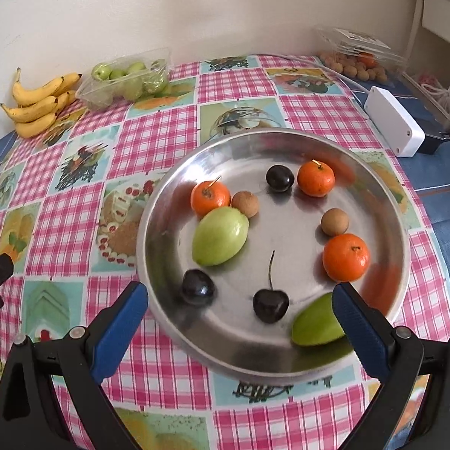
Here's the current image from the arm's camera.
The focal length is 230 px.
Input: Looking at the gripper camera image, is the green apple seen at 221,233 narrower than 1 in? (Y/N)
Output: N.
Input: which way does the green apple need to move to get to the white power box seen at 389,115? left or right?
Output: right
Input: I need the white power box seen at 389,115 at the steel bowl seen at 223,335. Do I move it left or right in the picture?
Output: left
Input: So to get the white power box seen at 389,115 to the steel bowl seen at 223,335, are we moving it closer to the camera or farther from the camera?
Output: closer
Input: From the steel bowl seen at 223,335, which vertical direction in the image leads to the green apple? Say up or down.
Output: up
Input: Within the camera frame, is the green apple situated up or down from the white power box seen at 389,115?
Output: down
